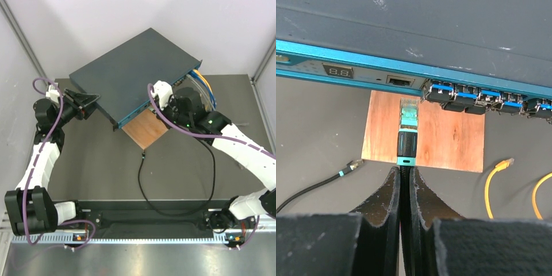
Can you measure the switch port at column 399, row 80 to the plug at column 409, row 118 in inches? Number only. 0.9
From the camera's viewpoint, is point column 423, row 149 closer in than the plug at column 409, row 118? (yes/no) No
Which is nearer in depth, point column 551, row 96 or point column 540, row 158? point column 551, row 96
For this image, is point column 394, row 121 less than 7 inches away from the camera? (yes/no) No
